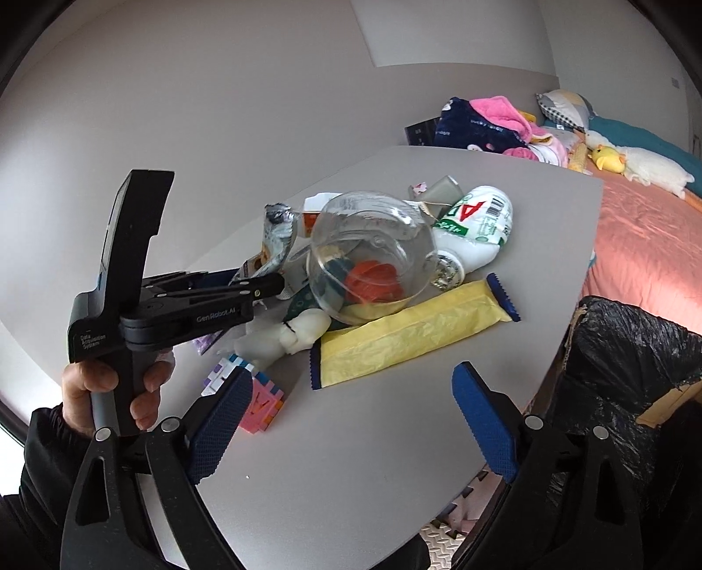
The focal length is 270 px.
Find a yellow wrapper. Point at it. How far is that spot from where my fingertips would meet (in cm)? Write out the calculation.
Where the fingertips would meet: pixel (353, 369), depth: about 12.9 cm
Yellow wrapper: pixel (349, 353), depth: about 18.4 cm
Forward = object depth - fingertip depth = 18.4 - 12.9 = 5.5 cm
Right of the fingertips: about -0.2 cm
Down from the fingertips: about 0.4 cm
Total distance = sqrt(forward^2 + right^2 + down^2) = sqrt(5.5^2 + (-0.2)^2 + 0.4^2) = 5.5 cm
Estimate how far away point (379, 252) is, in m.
0.176
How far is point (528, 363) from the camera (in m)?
0.147
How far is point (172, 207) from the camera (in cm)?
37.0
